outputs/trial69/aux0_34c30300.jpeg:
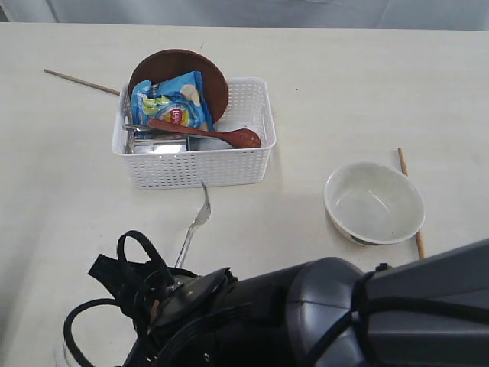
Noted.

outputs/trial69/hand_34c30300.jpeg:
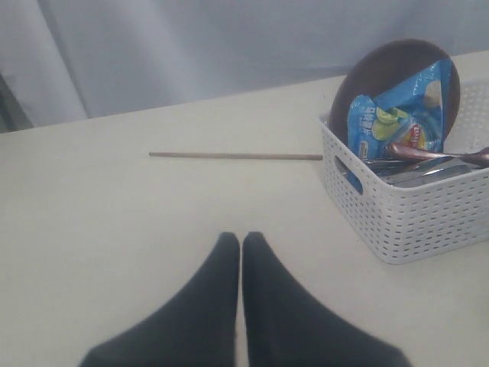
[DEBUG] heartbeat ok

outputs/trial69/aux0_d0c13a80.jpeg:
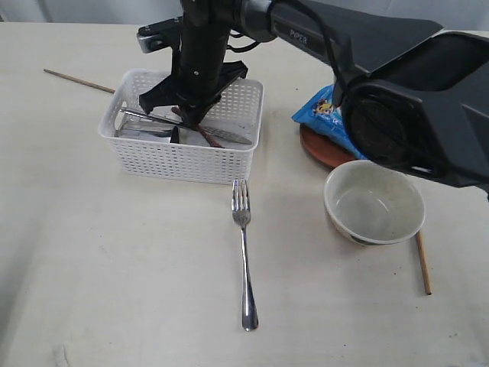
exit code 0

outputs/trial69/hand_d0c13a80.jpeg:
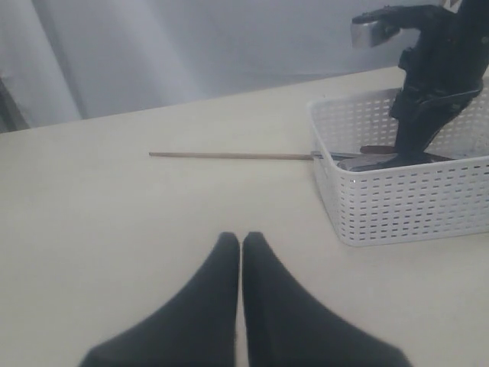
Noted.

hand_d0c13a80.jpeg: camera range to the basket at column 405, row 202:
0.31 metres
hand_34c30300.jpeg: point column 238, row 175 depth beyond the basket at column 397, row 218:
0.15 metres
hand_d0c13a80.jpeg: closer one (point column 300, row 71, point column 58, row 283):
Point column 58, row 283
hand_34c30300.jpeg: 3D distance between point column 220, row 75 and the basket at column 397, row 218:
0.47 metres
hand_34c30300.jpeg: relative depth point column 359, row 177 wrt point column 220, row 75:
-0.38 metres
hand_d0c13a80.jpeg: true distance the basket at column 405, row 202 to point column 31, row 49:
0.65 metres
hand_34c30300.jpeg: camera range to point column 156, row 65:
0.66 metres
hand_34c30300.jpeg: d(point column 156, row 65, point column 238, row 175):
0.32 metres
